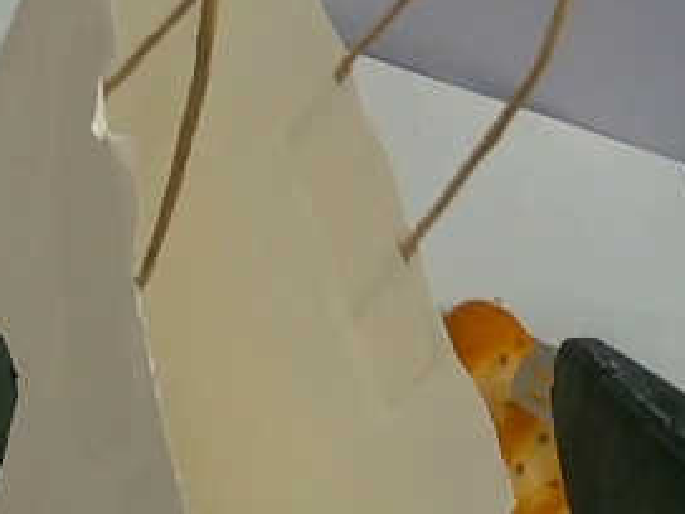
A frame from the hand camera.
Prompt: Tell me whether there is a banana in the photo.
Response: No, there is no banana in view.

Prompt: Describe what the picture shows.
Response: A cream paper-like item and a greyish one with thin brown cord-like strands stand in front of a white surface, with a speckled orange-brown item that looks like bread partly hidden behind them and dark gripper fingers at the edges.

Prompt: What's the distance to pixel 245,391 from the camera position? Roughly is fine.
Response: In camera coordinates, pixel 245,391 has a depth of 392 mm.

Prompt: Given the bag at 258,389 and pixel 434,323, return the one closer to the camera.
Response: Between the bag at 258,389 and pixel 434,323, the one more in the foreground is pixel 434,323.

